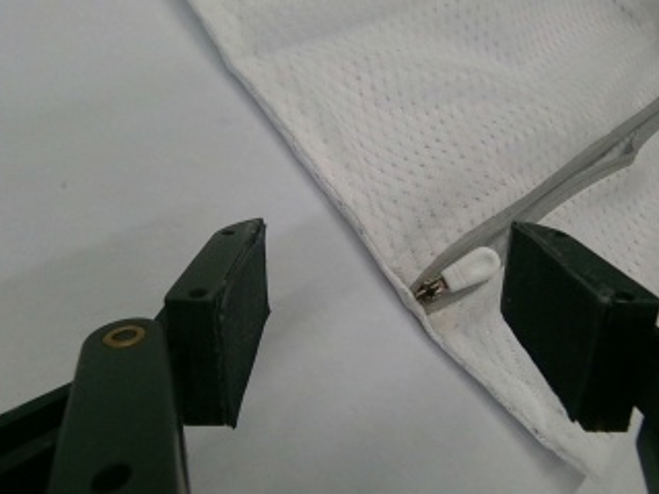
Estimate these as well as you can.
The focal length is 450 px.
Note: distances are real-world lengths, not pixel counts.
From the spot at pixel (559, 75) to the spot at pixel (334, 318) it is 19.0 cm.
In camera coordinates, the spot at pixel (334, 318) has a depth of 14.3 cm.
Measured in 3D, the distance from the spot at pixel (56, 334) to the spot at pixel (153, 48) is 10.5 cm.
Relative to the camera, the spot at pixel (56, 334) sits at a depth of 11.7 cm.
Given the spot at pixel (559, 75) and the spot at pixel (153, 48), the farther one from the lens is the spot at pixel (559, 75).
